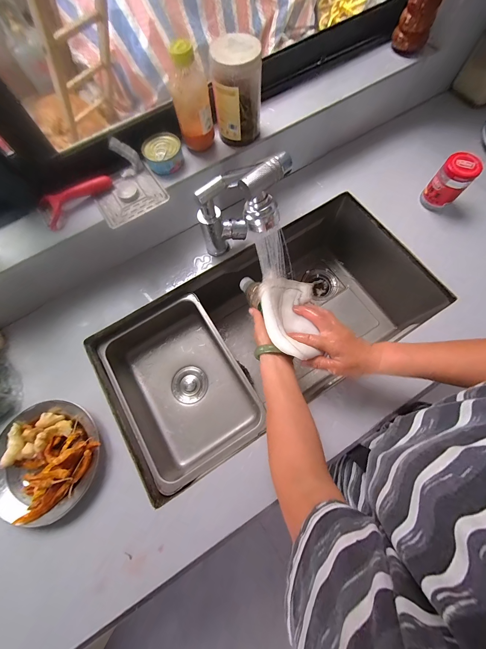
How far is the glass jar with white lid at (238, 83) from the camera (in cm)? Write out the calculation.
Edge pixels: (234, 33), (238, 146)
True size ≈ 20.3 cm
Size in pixels = √((238 − 234)² + (146 − 33)²) = 113 px
Focal length ≈ 250 px
Depth = focal length × true size ÷ size in pixels = 250 × 20.3 ÷ 113 = 44.9 cm
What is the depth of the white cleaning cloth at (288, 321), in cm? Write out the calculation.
Edge pixels: (284, 278), (296, 358)
True size ≈ 14.6 cm
Size in pixels = √((296 − 284)² + (358 − 278)²) = 81 px
Depth = focal length × true size ÷ size in pixels = 250 × 14.6 ÷ 81 = 45.1 cm
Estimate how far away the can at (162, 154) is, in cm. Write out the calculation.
Edge pixels: (162, 132), (162, 176)
True size ≈ 8.5 cm
Size in pixels = 176 − 132 = 44 px
Depth = focal length × true size ÷ size in pixels = 250 × 8.5 ÷ 44 = 48.3 cm
